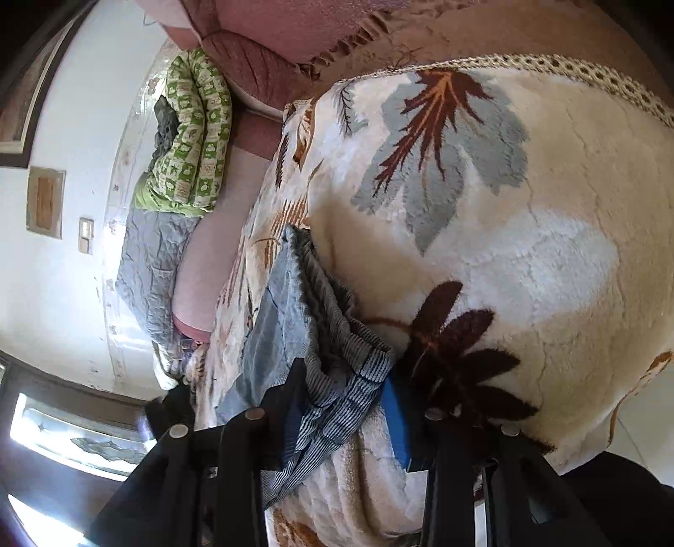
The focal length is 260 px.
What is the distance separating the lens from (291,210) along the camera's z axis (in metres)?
0.28

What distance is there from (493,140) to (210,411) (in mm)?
722

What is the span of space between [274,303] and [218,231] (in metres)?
0.58

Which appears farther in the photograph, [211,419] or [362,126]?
[211,419]

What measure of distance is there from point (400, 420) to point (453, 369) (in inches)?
1.19

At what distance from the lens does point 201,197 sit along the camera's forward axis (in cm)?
54.8

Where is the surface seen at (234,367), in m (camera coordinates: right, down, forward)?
(-0.169, 0.114, 0.373)

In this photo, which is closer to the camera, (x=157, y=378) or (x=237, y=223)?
(x=237, y=223)

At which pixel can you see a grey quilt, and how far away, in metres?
(152, 269), 0.668 metres

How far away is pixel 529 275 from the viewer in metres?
0.07

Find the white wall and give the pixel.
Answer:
(63, 274)

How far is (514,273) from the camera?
7.5 cm

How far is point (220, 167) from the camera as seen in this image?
547 mm

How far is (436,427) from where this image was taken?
2.66 inches

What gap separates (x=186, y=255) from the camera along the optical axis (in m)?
0.69

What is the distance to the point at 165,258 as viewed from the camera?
66.5 centimetres

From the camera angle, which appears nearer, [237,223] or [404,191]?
[404,191]

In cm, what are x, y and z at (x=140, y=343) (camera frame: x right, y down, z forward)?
(-110.8, 26.6, 109.4)

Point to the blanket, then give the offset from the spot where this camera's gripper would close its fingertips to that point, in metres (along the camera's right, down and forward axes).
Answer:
(527, 253), offset (0.062, -0.051, -0.058)

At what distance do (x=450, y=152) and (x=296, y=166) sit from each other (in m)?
0.26

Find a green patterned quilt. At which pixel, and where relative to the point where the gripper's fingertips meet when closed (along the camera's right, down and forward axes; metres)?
(194, 135), offset (-0.349, -0.418, 0.325)

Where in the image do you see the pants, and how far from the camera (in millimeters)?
(333, 370), 111 millimeters

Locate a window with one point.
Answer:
[76,438]
